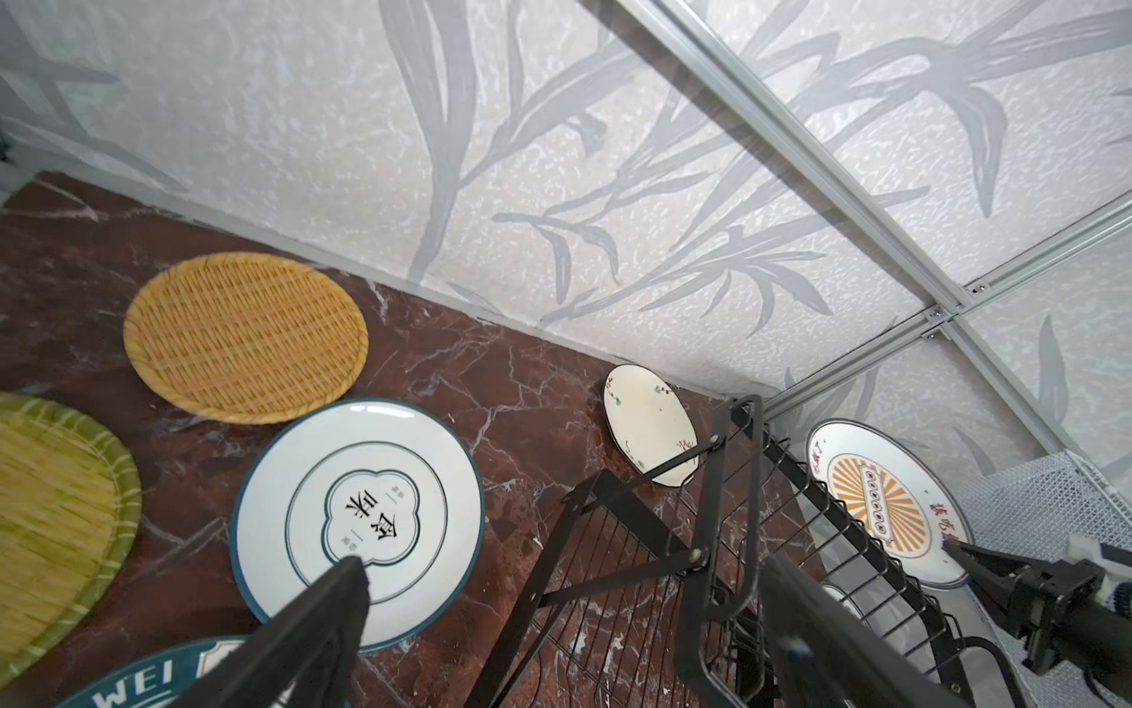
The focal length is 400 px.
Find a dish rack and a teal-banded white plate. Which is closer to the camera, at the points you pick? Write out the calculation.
Dish rack: at (634, 625), depth ≈ 45.2 cm
Teal-banded white plate: at (363, 482), depth ≈ 36.7 cm
Depths: 36.7 < 45.2
Closer: teal-banded white plate
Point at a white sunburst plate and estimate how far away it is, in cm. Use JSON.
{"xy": [886, 485], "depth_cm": 50.6}
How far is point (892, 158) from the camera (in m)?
0.492
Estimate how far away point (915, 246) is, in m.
0.551
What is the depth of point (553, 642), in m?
0.387
